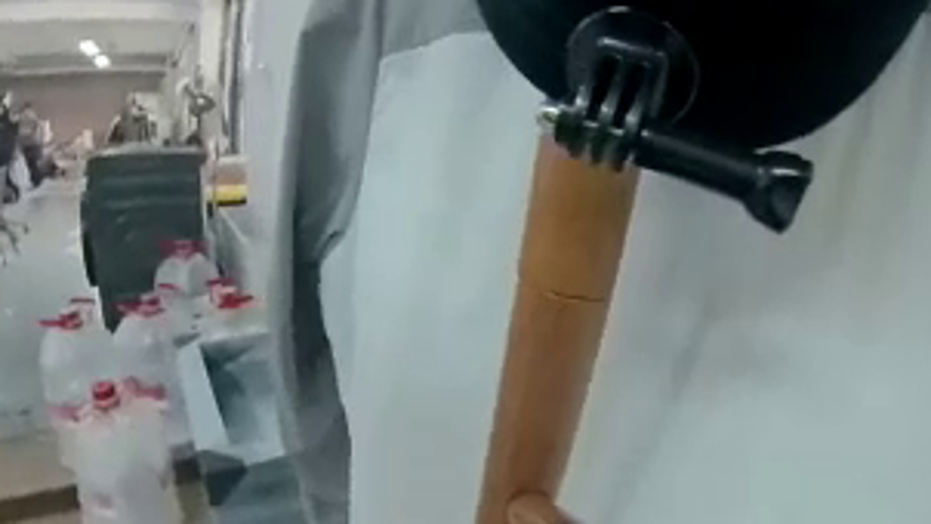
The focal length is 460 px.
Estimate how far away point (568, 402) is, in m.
0.15
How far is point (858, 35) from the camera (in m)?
0.07
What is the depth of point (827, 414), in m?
0.13
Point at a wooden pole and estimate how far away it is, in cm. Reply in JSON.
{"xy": [578, 211], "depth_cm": 12.7}
